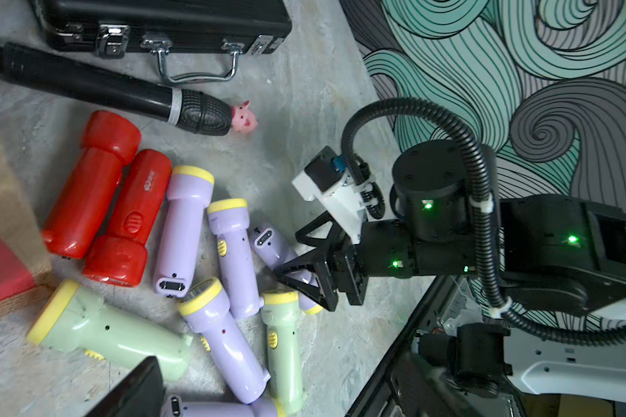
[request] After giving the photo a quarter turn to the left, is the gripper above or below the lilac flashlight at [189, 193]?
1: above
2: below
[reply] 1
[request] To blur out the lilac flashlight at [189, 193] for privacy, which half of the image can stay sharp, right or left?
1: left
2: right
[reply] 2
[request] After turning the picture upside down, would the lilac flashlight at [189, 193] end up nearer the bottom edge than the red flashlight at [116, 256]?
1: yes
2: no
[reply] 1
